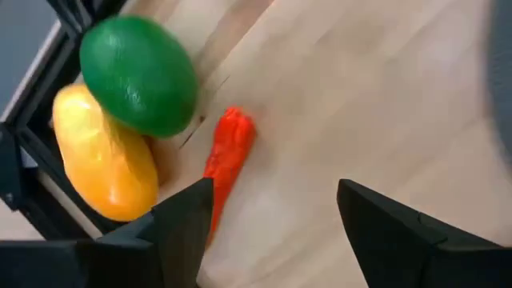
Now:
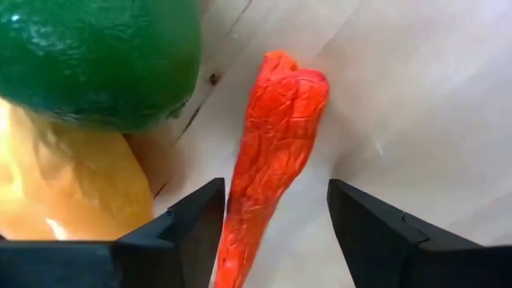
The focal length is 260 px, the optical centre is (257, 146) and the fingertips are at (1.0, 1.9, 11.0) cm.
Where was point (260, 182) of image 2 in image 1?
[218, 169]
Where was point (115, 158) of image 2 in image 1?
[145, 155]
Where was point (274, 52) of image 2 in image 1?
[230, 108]
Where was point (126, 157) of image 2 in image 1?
[150, 156]
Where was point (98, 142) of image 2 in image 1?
[138, 145]
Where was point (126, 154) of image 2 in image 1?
[149, 156]
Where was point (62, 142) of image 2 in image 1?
[121, 143]
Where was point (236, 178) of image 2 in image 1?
[207, 168]
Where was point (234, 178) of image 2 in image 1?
[206, 169]
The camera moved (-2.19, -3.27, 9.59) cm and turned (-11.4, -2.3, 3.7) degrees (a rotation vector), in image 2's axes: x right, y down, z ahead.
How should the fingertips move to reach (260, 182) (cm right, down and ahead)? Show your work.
Same point in image 1: (218, 169)
Lens distortion: small
Corrected for the turn = (218, 169) rotated by (11.4, 2.3, -3.7) degrees = (228, 119)
Disparity in y = 119 − 182 = -63 px
Pixels from centre = 119 − 146 = -27 px
Depth = (focal length × move down − pixels from centre × move ahead) / disparity = (260 × (-3.27) − (-27) × 9.59) / (-63) = (-850.2 − (-258.93)) / (-63) = -591.27 / (-63) = 9.4 cm
Right of the camera = (x − centre x) × depth / focal length = (260 − 257) × 9.4 / 260 = 0.1 cm
Down from the camera = (y − centre y) × depth / focal length = (182 − 146) × 9.4 / 260 = 1.3 cm
From the fingertips = (right, down, depth) − fingertips = (0.1, 1.3, 9.4) − (1.0, 1.9, 11.0) = (-0.9, -0.6, -1.6) cm
Would the fingertips close on that exact spot? maybe
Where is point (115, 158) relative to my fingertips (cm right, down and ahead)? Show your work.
Same point in image 1: (145, 155)
Lens distortion: small
Corrected for the turn = (145, 155) rotated by (11.4, 2.3, -3.7) degrees = (155, 110)
Disparity in y = 110 − 158 = -48 px
Pixels from centre = 110 − 146 = -36 px
Depth = (focal length × move down − pixels from centre × move ahead) / disparity = (260 × (-3.27) − (-36) × 9.59) / (-48) = (-850.2 − (-345.24)) / (-48) = -504.96 / (-48) = 10.5 cm
Right of the camera = (x − centre x) × depth / focal length = (115 − 257) × 10.5 / 260 = -5.7 cm
Down from the camera = (y − centre y) × depth / focal length = (158 − 146) × 10.5 / 260 = 0.5 cm
From the fingertips = (right, down, depth) − fingertips = (-5.7, 0.5, 10.5) − (1.0, 1.9, 11.0) = (-6.7, -1.4, -0.5) cm
Would the fingertips close on that exact spot? no
